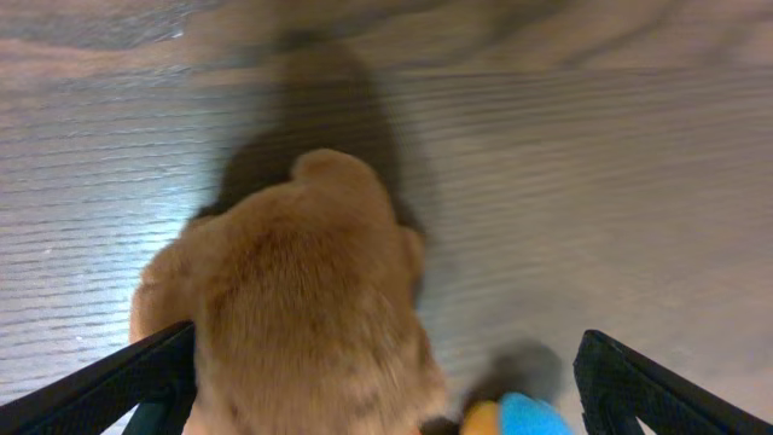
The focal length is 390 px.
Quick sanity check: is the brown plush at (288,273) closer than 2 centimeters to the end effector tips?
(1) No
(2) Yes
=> 1
